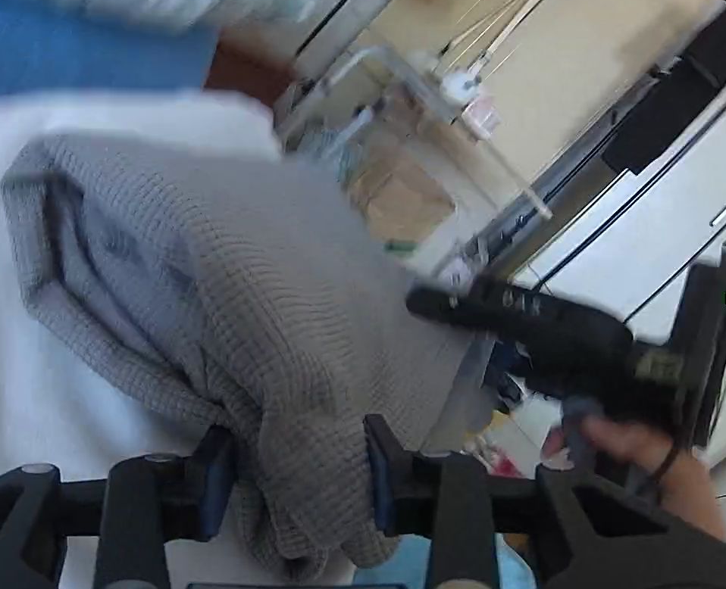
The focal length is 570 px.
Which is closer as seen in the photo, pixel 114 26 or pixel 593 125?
pixel 114 26

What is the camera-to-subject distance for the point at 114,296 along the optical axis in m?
0.148

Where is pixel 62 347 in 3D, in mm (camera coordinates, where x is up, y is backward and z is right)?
(-16, -159, -94)

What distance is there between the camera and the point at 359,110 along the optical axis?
1.729 metres

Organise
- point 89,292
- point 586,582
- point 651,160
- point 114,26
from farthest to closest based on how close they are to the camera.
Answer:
point 651,160, point 114,26, point 89,292, point 586,582

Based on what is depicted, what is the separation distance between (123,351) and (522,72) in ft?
6.361

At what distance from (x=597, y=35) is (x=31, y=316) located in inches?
79.21

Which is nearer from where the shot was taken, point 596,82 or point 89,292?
point 89,292

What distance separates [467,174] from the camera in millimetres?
1887

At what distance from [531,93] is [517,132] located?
0.485 ft

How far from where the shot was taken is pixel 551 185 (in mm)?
1818

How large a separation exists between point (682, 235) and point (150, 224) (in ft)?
5.940

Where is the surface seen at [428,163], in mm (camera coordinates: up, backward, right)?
(451, -1917, 231)

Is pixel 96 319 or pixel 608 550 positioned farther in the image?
pixel 96 319

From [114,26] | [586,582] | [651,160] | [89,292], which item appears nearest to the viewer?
[586,582]

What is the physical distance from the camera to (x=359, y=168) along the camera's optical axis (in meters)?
1.660

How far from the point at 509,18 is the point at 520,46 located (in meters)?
0.110

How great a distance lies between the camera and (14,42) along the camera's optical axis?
0.304 meters

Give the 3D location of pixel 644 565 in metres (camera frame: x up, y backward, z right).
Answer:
(-0.037, -0.066, 0.041)

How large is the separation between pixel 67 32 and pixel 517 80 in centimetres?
174.5

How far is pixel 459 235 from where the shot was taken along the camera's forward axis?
1909mm

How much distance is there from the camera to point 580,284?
1.719m

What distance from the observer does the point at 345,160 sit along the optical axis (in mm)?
1642
